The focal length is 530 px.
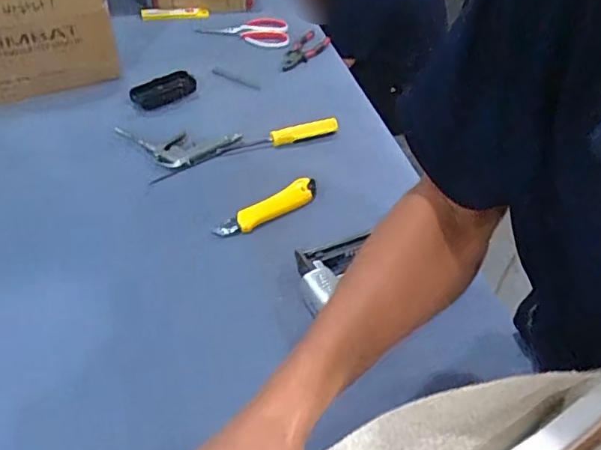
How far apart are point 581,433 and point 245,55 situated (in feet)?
2.751

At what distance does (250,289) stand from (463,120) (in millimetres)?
357

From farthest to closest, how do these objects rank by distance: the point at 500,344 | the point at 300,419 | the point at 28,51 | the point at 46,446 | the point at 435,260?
the point at 28,51
the point at 500,344
the point at 46,446
the point at 435,260
the point at 300,419

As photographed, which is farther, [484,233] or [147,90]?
[147,90]

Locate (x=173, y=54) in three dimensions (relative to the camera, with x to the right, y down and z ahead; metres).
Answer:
(-0.233, -0.314, 0.964)

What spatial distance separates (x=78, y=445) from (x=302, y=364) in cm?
34.4

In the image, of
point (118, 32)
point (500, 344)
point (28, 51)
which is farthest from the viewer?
point (118, 32)

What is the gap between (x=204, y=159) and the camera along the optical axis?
0.800 m

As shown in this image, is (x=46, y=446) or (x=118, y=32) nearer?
(x=46, y=446)

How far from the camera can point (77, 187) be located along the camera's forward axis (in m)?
0.742

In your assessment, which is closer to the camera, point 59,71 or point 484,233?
point 484,233

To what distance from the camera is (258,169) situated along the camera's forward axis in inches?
31.66

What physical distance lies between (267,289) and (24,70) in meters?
0.548

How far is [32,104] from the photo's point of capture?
0.837 m

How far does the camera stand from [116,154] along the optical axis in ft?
2.613

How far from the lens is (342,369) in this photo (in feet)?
1.130

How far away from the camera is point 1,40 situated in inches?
30.87

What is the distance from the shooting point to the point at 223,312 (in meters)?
0.646

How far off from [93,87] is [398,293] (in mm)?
710

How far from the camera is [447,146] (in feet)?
1.370

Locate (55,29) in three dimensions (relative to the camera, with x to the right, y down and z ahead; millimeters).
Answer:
(-377, -301, 805)

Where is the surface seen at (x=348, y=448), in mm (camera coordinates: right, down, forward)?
(30, 139, 335)

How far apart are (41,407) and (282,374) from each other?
35.6 cm
